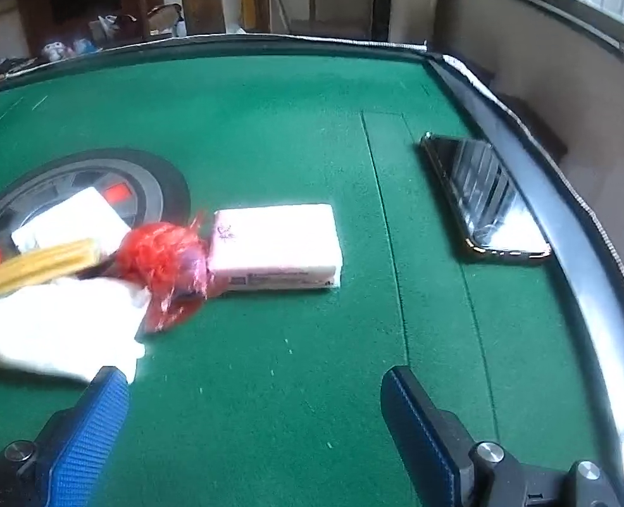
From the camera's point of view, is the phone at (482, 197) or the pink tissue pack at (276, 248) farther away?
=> The phone.
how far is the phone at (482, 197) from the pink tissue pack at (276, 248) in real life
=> About 0.190 meters.
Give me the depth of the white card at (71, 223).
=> About 0.256 meters.
